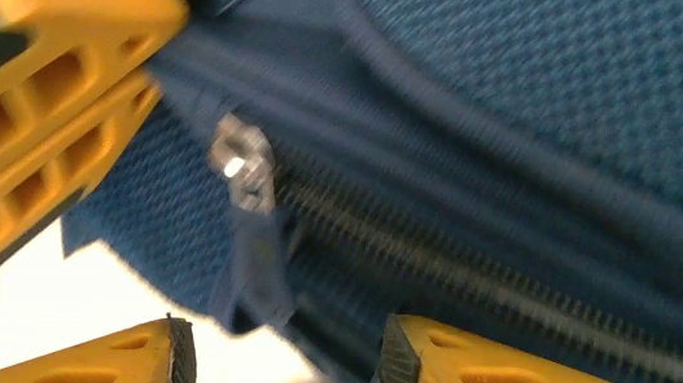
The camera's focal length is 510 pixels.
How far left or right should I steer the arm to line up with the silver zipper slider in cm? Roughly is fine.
Left 1 centimeter
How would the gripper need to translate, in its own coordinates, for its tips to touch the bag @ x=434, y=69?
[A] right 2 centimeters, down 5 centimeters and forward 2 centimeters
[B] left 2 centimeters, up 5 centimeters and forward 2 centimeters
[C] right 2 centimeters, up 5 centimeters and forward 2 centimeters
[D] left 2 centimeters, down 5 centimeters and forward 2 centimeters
[C] right 2 centimeters, up 5 centimeters and forward 2 centimeters
